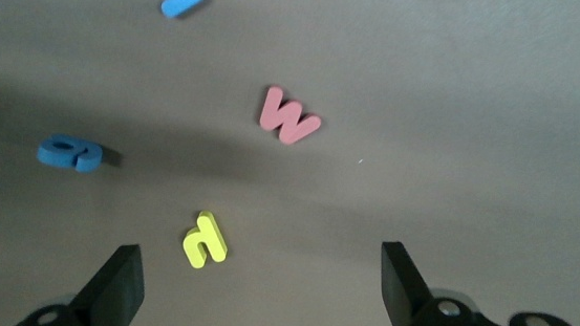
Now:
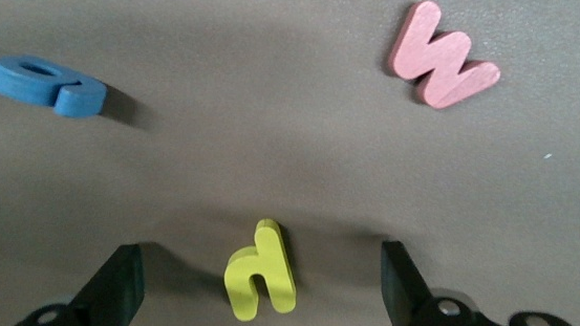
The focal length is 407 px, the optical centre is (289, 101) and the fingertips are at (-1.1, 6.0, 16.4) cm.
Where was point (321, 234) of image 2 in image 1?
[236, 215]
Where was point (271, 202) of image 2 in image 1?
[204, 201]
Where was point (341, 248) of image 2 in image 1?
[249, 222]
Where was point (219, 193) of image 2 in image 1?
[174, 199]
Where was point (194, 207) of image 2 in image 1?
[161, 207]
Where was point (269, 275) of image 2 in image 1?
[208, 242]
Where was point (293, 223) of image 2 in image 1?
[218, 210]
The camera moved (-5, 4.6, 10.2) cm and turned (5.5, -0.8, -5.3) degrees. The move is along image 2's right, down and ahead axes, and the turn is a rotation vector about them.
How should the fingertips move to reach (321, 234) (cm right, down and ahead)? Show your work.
Same point in image 1: (236, 215)
Lens distortion: small
Corrected for the turn = (236, 215) rotated by (-5.5, 0.8, 5.3) degrees = (228, 253)
Disparity in x = 228 - 321 = -93 px
Pixels from centre = 228 - 289 = -61 px
Depth = (focal length × move right - pixels from centre × move ahead) / disparity = (407 × (-5) - (-61) × 10.2) / (-93) = (-2035 - (-622.2)) / (-93) = -1412.8 / (-93) = 15.2 cm
Right of the camera = (x - centre x) × depth / focal length = (321 - 289) × 15.2 / 407 = 1.2 cm
Down from the camera = (y - centre y) × depth / focal length = (234 - 101) × 15.2 / 407 = 5.0 cm
From the fingertips = (right, down, depth) - fingertips = (1.2, 5.0, 15.2) - (-1.1, 6.0, 16.4) = (2.3, -1.0, -1.2) cm
Between the fingers? maybe
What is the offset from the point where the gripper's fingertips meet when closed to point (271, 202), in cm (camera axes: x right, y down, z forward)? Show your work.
Same point in image 1: (204, 201)
Lens distortion: small
Corrected for the turn = (204, 201) rotated by (-5.5, 0.8, 5.3) degrees = (197, 235)
Disparity in x = 197 - 271 = -74 px
Pixels from centre = 197 - 289 = -92 px
Depth = (focal length × move right - pixels from centre × move ahead) / disparity = (407 × (-5) - (-92) × 10.2) / (-74) = (-2035 - (-938.4)) / (-74) = -1096.6 / (-74) = 14.8 cm
Right of the camera = (x - centre x) × depth / focal length = (271 - 289) × 14.8 / 407 = -0.7 cm
Down from the camera = (y - centre y) × depth / focal length = (202 - 101) × 14.8 / 407 = 3.7 cm
From the fingertips = (right, down, depth) - fingertips = (-0.7, 3.7, 14.8) - (-1.1, 6.0, 16.4) = (0.4, -2.3, -1.6) cm
Between the fingers? no
